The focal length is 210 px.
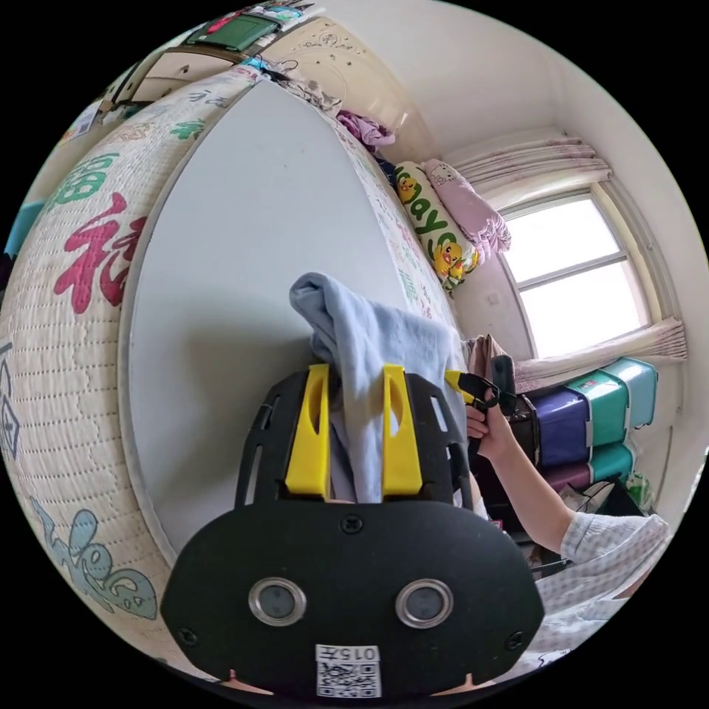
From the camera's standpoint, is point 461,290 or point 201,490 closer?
point 201,490

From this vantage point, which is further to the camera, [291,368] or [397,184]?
[397,184]

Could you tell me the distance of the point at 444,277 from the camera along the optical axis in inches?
52.61

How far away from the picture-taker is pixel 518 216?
137.2 centimetres

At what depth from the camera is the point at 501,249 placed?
1.16m

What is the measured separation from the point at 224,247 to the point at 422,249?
127.6 centimetres

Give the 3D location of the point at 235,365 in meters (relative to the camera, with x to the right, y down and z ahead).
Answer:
(-0.081, 0.003, 0.125)

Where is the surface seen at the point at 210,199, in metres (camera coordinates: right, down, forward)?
(-0.120, -0.132, 0.113)

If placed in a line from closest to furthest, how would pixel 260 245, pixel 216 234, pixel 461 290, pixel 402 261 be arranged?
pixel 216 234
pixel 260 245
pixel 402 261
pixel 461 290

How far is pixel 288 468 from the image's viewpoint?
0.216 ft

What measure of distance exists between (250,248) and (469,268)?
5.143 ft

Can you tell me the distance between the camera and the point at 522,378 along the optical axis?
4.068 feet

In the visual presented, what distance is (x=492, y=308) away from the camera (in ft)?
4.90

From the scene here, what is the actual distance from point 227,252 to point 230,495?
0.542 feet

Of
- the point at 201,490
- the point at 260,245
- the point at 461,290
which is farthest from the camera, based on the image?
the point at 461,290

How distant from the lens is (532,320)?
1.43 metres

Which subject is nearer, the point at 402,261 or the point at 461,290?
the point at 402,261

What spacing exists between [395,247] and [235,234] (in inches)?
22.49

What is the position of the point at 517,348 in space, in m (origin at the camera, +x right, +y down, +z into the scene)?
(1.326, -0.103, 1.401)

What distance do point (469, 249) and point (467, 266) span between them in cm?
17.5

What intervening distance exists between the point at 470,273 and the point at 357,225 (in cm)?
161.6

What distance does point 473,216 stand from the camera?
95.4 centimetres

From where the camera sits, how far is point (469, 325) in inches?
63.14
